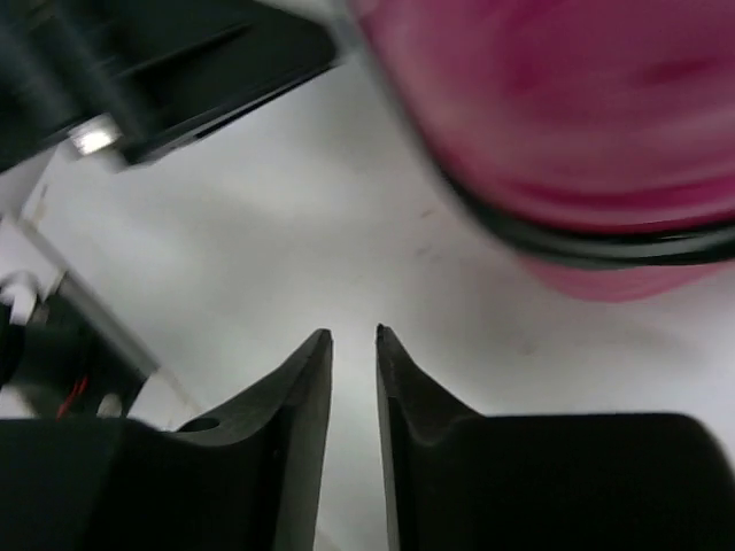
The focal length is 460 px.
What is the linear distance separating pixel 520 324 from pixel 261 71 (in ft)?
0.60

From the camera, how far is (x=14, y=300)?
20.53 inches

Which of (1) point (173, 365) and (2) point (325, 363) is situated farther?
(1) point (173, 365)

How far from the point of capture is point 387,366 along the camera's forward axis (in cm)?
10.9

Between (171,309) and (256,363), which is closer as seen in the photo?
(256,363)

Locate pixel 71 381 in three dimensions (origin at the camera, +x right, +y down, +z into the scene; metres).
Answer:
(-0.268, 0.092, 0.404)

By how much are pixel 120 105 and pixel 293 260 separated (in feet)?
0.66

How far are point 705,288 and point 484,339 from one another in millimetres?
111

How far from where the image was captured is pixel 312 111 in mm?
377

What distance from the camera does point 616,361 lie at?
227mm

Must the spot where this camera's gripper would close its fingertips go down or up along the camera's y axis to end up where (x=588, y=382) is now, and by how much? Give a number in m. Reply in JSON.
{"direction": "down", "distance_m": 0.034}

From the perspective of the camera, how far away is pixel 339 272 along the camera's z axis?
32.1 cm

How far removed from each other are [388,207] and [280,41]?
0.520ft

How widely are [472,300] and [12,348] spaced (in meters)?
0.36

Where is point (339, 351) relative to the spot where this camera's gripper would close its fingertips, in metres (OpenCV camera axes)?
(-0.015, 0.029, 0.154)

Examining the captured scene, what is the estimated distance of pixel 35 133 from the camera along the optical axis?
0.15m

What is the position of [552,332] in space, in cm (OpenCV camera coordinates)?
(9.9, 2.9, 24.5)

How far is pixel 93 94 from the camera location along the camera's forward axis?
147mm

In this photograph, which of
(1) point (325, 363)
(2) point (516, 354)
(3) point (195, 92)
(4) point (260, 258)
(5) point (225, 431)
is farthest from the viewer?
(4) point (260, 258)

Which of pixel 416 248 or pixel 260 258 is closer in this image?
pixel 416 248

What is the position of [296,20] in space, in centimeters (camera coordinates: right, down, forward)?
(-2.8, -9.8, 17.0)

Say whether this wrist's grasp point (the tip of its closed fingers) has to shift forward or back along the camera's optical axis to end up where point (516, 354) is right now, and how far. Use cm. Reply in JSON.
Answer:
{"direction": "forward", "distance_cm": 10.2}

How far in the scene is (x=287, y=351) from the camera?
324 mm

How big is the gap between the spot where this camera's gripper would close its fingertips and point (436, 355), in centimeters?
13.3

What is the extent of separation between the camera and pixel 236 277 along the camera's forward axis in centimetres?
36.8

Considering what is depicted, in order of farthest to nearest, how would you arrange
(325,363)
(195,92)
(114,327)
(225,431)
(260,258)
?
(114,327) > (260,258) > (195,92) > (325,363) > (225,431)

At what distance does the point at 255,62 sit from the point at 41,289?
0.47 metres
